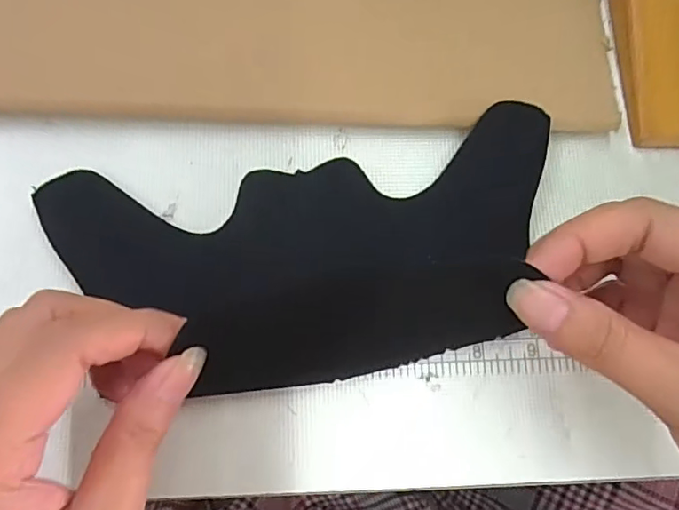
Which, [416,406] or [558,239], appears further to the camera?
[416,406]

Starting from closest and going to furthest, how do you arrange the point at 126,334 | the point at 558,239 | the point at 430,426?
the point at 126,334
the point at 558,239
the point at 430,426

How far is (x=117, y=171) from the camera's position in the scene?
0.243 m

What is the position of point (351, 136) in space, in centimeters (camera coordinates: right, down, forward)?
(0.6, -5.8, 26.0)

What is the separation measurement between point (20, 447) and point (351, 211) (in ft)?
0.517

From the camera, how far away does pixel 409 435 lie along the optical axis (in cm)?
23.3

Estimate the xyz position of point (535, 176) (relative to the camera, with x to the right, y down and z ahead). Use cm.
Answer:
(9.1, -3.6, 25.1)

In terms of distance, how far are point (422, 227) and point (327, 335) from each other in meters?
0.066

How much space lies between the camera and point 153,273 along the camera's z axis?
230 mm

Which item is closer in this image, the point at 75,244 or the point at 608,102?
the point at 75,244

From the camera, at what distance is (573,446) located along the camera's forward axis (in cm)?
23.7

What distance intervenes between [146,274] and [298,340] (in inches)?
2.88

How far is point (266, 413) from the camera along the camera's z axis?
0.225 m

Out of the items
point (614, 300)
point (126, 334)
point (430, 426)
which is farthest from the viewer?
point (430, 426)

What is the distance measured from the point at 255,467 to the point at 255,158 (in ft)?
0.450

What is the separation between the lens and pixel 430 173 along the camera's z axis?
25.3cm

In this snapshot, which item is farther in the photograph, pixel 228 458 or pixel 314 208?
pixel 314 208

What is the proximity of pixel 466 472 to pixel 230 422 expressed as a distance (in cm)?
10.4

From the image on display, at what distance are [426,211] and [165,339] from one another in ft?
0.436

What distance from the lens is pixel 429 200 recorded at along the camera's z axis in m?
0.248

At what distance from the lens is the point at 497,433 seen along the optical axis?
23.6cm

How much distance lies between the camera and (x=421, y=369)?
0.237m

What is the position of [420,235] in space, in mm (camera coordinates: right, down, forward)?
(36, -9, 242)
